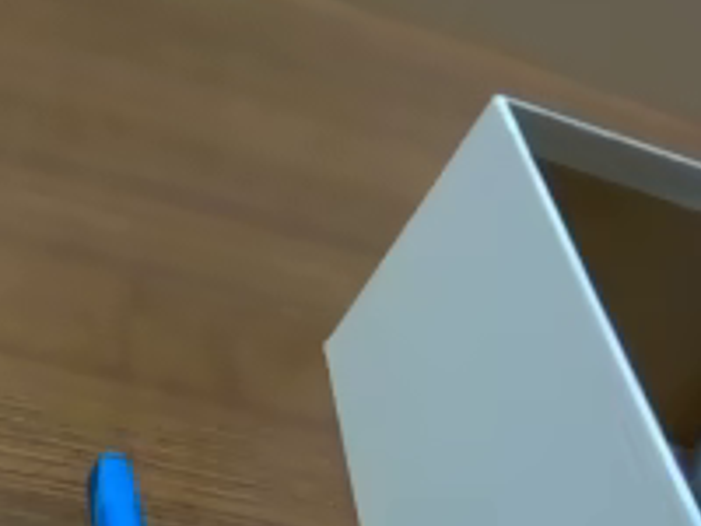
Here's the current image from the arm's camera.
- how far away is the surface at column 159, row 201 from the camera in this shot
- I'd say 41.7 cm.
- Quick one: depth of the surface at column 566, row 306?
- The depth is 28.6 cm.
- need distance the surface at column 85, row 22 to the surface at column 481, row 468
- ~29.0 cm
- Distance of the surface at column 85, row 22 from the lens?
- Depth: 49.3 cm.
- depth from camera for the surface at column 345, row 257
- 44.6 cm.
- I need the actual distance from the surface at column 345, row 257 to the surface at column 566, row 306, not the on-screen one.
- Roughly 16.9 cm in a straight line.
